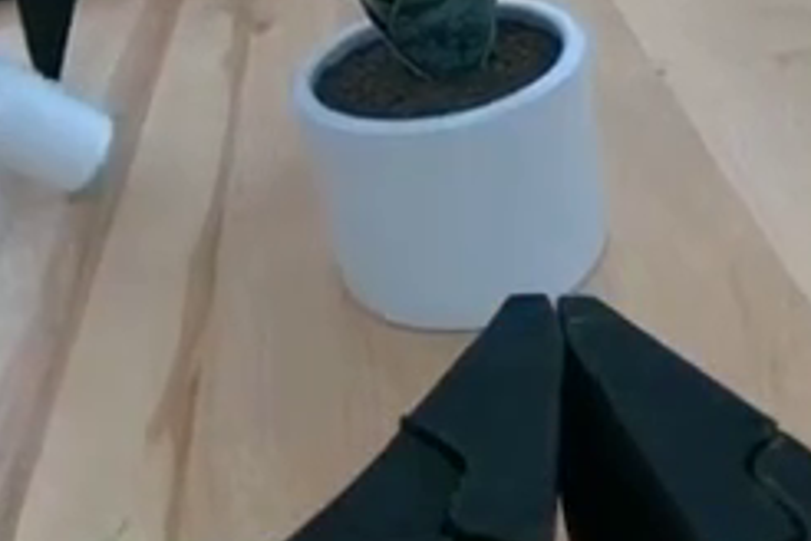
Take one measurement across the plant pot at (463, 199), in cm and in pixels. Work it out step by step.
Actual size ≈ 8.6 cm
Edges: (323, 196), (595, 143)
Apparent size = √((595 - 323)² + (196 - 143)²) = 277 px
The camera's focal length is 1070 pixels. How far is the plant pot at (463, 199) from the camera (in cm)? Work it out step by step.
Depth = focal length × actual size / apparent size = 1070 × 8.6 / 277 = 33.2 cm
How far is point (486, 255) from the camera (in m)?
0.324
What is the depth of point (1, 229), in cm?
45.0
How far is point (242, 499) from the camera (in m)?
0.292
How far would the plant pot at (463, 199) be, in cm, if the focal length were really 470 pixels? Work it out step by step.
Depth = focal length × actual size / apparent size = 470 × 8.6 / 277 = 14.6 cm
